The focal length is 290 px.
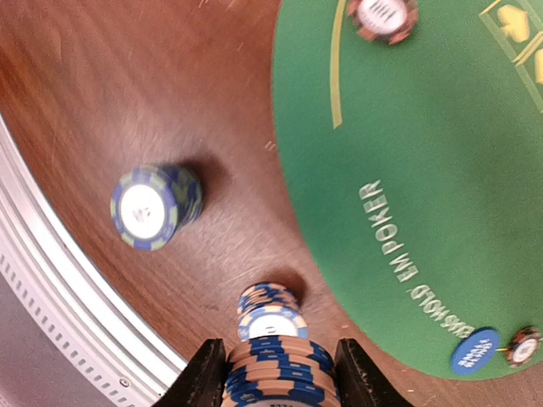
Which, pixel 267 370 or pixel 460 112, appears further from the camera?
pixel 460 112

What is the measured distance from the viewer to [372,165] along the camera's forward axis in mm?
162

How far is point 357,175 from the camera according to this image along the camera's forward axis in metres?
0.163

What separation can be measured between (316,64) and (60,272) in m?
0.252

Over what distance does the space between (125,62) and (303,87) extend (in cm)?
12.1

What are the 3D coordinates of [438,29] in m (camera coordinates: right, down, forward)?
(0.105, -0.111, 0.142)

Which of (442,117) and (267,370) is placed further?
(442,117)

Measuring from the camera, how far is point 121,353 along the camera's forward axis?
0.662 ft

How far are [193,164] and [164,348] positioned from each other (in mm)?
147

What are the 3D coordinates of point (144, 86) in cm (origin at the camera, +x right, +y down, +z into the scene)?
(-8.5, -7.4, 16.3)

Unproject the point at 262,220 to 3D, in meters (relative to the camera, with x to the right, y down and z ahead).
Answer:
(-0.008, 0.011, 0.174)

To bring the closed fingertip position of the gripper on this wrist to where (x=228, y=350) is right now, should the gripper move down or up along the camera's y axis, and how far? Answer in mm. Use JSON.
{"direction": "down", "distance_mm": 57}

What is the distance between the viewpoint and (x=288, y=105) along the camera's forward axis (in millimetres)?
159

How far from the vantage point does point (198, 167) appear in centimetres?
17.1

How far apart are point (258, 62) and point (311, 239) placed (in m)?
0.111

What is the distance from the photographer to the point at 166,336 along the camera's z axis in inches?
7.72

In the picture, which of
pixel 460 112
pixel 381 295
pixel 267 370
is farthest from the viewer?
pixel 381 295

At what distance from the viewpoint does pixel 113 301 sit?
7.61 inches

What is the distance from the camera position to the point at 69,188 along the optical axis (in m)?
0.180

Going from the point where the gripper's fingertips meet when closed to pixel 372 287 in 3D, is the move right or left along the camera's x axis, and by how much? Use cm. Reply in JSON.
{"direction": "right", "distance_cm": 6.1}

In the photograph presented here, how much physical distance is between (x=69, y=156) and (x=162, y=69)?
0.320ft

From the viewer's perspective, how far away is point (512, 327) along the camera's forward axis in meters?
0.176

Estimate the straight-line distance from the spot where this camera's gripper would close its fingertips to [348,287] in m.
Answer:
0.096

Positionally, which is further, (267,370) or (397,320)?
(397,320)

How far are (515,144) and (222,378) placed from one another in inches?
8.75

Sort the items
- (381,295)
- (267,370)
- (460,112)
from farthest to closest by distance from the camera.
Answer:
(381,295)
(460,112)
(267,370)

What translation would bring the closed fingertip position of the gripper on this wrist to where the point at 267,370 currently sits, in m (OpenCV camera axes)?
(-0.004, -0.006, -0.019)
